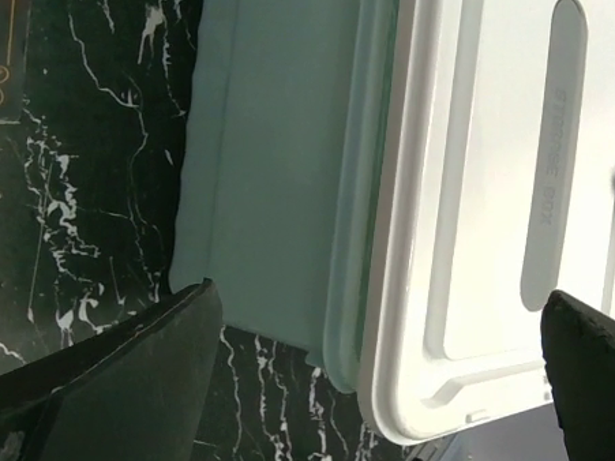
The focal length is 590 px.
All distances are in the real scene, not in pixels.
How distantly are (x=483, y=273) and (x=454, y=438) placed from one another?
62.8cm

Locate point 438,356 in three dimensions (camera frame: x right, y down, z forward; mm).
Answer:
(62, 59, 274)

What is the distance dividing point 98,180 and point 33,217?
0.039 meters

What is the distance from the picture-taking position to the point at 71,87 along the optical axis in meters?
0.311

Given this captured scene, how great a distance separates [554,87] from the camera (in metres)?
0.299

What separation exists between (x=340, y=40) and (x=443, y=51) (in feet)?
0.189

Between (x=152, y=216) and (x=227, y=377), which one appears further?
(x=227, y=377)

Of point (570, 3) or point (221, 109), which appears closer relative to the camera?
point (570, 3)

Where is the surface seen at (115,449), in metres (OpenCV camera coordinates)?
(-0.030, 0.034, 0.098)

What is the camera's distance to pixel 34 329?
0.309m

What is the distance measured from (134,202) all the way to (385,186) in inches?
6.38

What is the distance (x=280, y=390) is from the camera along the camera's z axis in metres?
0.480

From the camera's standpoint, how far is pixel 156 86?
1.158ft

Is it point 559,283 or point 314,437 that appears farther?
point 314,437

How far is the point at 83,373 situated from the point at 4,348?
23.5cm

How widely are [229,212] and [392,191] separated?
0.116 meters

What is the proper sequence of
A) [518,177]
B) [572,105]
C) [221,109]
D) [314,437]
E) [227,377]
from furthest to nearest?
[314,437]
[227,377]
[221,109]
[572,105]
[518,177]

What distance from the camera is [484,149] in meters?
0.272

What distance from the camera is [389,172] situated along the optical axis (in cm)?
25.1

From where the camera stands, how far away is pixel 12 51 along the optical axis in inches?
10.48

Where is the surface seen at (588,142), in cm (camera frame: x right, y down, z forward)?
(16.0, -5.0, 31.7)

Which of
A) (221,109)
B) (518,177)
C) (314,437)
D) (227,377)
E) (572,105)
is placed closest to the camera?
(518,177)

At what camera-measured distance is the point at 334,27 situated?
28.5 centimetres
